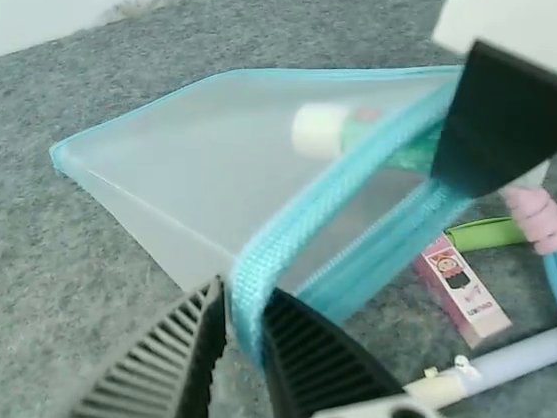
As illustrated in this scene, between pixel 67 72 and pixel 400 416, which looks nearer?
pixel 400 416

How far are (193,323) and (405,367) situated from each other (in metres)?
0.11

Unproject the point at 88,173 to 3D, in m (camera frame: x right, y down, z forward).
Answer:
(-0.107, -0.020, 0.255)

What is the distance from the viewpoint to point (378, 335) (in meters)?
0.19

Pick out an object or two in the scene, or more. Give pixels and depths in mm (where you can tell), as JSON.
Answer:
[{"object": "pink eraser", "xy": [458, 283], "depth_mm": 185}, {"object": "white pen", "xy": [506, 362], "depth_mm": 170}, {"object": "glue stick", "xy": [322, 129]}]

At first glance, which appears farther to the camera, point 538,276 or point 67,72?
point 67,72

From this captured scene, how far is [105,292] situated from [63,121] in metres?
0.13

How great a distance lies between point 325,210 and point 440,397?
0.339 ft

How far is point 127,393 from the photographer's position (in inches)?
3.26

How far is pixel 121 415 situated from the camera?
7.7 cm

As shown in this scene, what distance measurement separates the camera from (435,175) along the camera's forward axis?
13.3cm

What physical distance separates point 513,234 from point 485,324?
0.05 metres

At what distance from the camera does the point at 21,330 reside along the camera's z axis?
208mm

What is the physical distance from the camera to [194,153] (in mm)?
246

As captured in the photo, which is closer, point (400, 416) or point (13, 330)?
point (400, 416)

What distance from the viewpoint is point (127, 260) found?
0.728 ft

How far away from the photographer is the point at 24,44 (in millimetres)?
333

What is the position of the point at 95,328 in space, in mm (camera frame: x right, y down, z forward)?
(-83, 54, 204)
